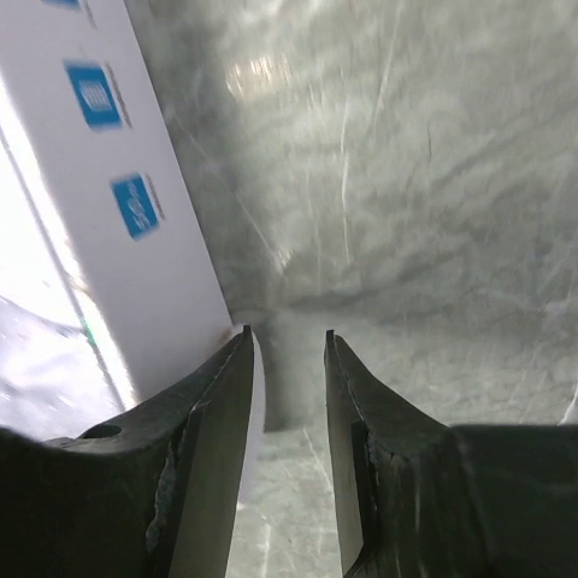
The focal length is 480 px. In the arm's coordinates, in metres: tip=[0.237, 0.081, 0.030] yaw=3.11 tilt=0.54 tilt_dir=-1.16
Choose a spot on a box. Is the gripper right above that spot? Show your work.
Box: pixel (66, 300)
Where the gripper would land: (305, 316)
Error right in the image ≈ -0.041 m
Error up in the image ≈ 0.029 m
Image right, in the arm's axes = (cos(yaw), sin(yaw)) = (cos(3.11), sin(3.11)) = (-1.000, 0.032)
Image up, in the arm's axes = (-sin(yaw), cos(yaw)) = (-0.032, -1.000)
Move = error right × image right + error up × image up = -0.041 × (-1.000, 0.032) + 0.029 × (-0.032, -1.000) = (0.040, -0.030) m
Target = tip + move = (0.237, 0.081) + (0.040, -0.030) = (0.277, 0.051) m
Length of the move = √(0.040² + (-0.030)²) = 0.050 m
Lined up (within 0.02 m)? 0.050 ≥ 0.02, so no
